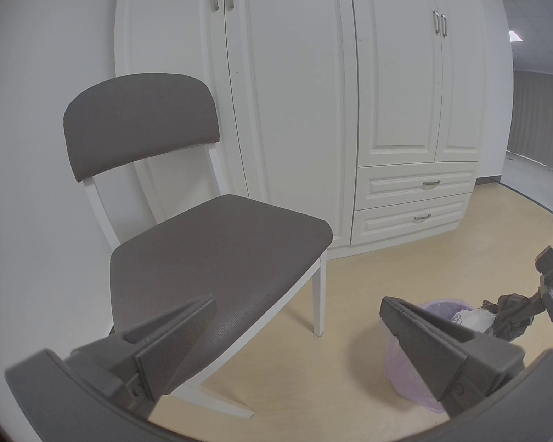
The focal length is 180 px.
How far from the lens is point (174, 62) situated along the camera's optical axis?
1.319 feet

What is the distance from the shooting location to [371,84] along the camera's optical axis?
457 mm

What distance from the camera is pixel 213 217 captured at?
1.387 ft

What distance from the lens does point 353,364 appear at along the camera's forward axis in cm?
44.4

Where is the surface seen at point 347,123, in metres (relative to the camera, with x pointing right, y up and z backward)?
(0.230, 0.322, -0.529)

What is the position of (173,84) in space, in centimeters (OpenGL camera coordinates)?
(-27.0, 33.6, -36.4)

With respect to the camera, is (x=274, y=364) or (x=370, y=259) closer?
(x=274, y=364)

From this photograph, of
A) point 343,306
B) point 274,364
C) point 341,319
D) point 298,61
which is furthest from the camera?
point 343,306

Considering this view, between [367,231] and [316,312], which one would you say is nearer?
[316,312]

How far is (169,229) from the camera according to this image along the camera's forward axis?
0.398 metres

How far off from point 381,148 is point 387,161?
6.1cm

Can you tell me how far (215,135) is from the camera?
1.590ft

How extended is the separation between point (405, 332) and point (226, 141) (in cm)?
60.8

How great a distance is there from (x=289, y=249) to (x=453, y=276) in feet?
2.790

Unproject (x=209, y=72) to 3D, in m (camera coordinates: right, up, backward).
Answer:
(-0.209, 0.432, -0.432)

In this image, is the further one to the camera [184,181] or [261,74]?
[184,181]

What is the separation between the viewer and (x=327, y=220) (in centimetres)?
72.3

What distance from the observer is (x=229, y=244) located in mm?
323

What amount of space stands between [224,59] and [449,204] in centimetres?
117.7

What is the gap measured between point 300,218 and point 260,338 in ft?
1.540

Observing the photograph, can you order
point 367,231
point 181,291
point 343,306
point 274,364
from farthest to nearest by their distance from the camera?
point 367,231 → point 343,306 → point 274,364 → point 181,291

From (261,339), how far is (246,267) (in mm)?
451

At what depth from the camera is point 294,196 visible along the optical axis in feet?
2.168
